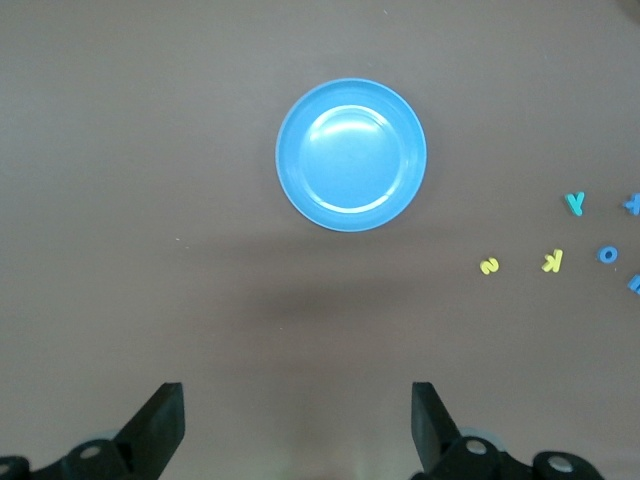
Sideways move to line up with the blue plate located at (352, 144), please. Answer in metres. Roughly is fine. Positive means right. 0.05
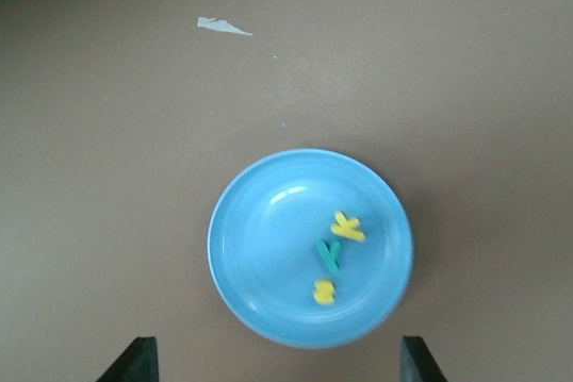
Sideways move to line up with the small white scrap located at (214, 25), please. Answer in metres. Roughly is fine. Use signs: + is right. -0.08
